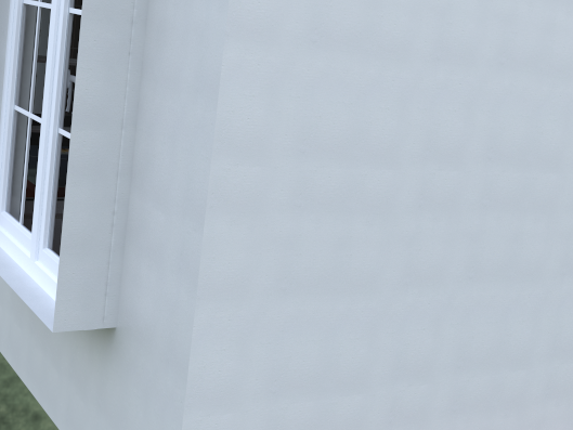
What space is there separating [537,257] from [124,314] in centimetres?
184

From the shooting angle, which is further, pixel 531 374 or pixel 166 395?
pixel 531 374

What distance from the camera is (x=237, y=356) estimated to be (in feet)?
11.9

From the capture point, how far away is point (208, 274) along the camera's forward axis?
137 inches

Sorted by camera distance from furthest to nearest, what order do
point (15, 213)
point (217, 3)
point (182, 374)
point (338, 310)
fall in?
point (15, 213), point (338, 310), point (182, 374), point (217, 3)

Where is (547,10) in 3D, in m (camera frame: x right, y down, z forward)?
(1.12, -0.88, 4.00)

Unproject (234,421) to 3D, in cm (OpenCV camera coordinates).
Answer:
(-19, 77, 369)

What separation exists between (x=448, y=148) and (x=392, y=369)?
952mm

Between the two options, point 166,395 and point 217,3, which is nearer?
point 217,3

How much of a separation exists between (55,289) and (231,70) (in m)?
1.57

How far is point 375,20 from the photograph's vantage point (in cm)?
358

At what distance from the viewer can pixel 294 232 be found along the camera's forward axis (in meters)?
3.62

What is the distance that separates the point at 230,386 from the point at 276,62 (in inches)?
47.6

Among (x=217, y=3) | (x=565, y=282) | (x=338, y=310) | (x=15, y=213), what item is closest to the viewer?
(x=217, y=3)

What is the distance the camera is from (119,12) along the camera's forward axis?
12.5ft

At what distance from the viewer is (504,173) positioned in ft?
13.4

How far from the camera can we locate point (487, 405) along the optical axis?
4.38 m

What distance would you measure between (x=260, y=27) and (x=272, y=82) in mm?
203

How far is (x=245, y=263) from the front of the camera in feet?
11.6

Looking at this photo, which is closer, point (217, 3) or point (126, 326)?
point (217, 3)

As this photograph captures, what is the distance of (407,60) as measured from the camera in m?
3.70

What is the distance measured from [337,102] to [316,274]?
2.19 ft

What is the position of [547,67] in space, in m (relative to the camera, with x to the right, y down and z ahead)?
(1.14, -0.64, 4.08)
